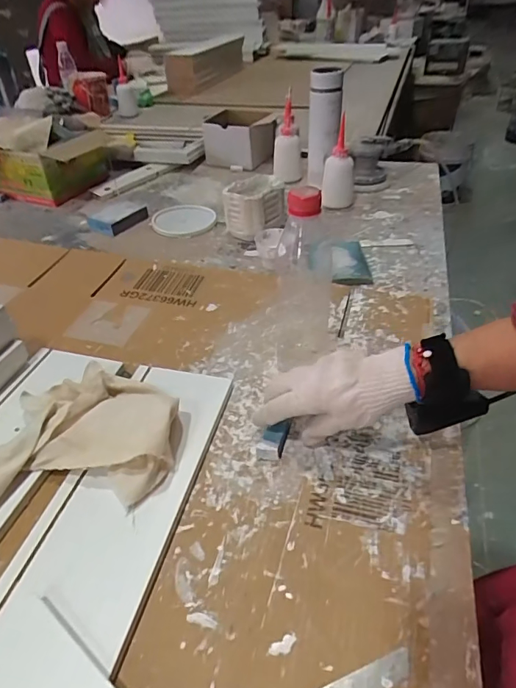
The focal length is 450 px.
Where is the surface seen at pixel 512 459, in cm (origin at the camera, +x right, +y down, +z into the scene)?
(73.1, 33.0, 129.1)

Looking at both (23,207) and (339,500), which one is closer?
(339,500)

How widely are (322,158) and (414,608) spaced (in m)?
0.835

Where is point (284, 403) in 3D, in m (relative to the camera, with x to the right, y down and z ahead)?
(0.025, 0.058, 0.439)

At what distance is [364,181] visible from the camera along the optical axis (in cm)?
96.6

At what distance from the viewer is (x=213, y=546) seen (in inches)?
15.42

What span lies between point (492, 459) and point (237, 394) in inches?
41.91

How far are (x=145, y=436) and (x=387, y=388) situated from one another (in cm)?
22.3

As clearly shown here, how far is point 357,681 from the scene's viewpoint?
0.314 metres

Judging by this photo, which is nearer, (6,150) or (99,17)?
(6,150)

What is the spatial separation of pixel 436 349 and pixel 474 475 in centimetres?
108.9

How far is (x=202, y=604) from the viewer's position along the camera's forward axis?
0.356 metres

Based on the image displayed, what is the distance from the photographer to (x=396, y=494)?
421 mm

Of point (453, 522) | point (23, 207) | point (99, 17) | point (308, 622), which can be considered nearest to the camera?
point (308, 622)

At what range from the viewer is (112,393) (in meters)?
0.489

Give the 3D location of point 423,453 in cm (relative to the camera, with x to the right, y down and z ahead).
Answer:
(16.8, 11.0, 45.5)

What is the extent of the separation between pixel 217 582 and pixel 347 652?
110 millimetres

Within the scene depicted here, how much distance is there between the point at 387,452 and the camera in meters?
0.457

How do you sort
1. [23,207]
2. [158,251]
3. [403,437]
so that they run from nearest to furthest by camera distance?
[403,437], [158,251], [23,207]

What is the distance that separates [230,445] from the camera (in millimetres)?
470

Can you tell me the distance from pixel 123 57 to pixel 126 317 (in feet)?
5.847

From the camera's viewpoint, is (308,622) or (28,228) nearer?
(308,622)

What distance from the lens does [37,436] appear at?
444mm
